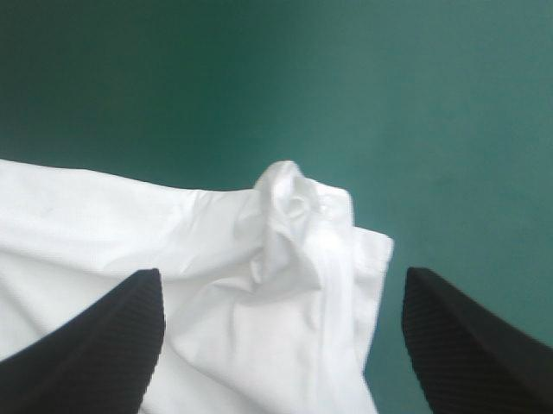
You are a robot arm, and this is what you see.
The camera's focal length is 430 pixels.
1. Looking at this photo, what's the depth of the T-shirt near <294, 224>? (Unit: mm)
Approx. 281 mm.
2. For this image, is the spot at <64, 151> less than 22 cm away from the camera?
No.
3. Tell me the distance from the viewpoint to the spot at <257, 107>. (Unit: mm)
Approx. 331 mm.
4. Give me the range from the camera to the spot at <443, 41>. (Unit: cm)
Approx. 32.7 cm.
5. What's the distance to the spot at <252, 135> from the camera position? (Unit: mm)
Approx. 325 mm.
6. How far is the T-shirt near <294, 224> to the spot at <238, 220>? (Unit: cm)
Approx. 3.7 cm.
